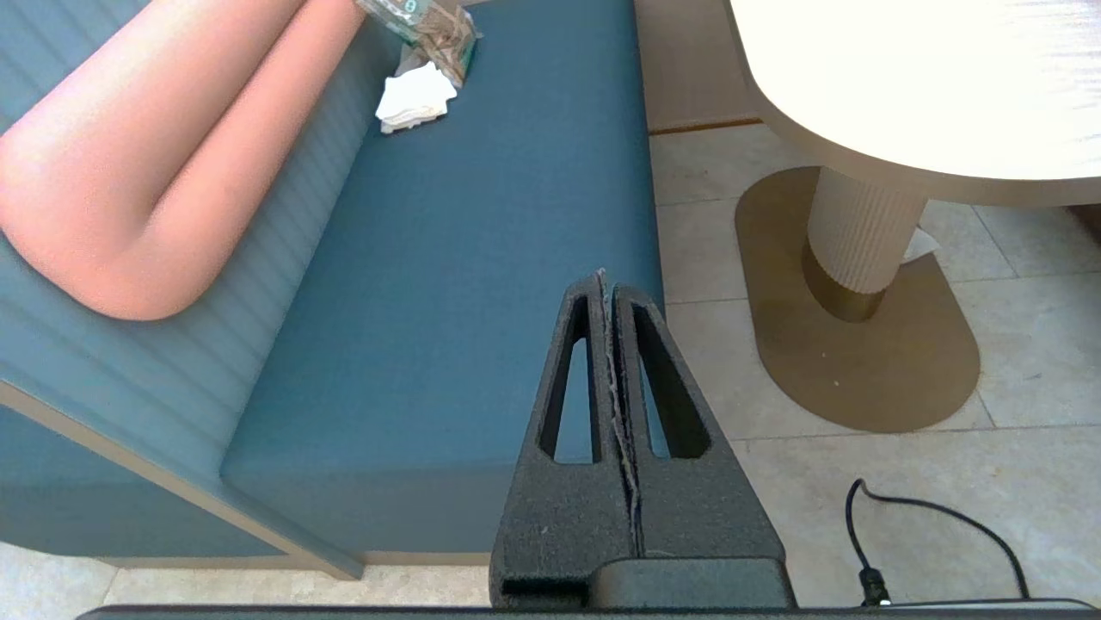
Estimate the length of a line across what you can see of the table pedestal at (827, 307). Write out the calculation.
Real size ≈ 38.9 cm
Endpoints: (755, 334), (938, 268)
Apparent size = √((938 - 755)² + (334 - 268)²) = 195 px
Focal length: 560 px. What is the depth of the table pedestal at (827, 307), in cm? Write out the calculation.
Depth = focal length · real size / apparent size = 560 · 38.9 / 195 = 111.7 cm
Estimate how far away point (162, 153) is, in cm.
60.5
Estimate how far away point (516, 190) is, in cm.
86.6
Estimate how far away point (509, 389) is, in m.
0.65
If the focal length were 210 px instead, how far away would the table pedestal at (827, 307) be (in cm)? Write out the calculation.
Depth = focal length · real size / apparent size = 210 · 38.9 / 195 = 41.9 cm
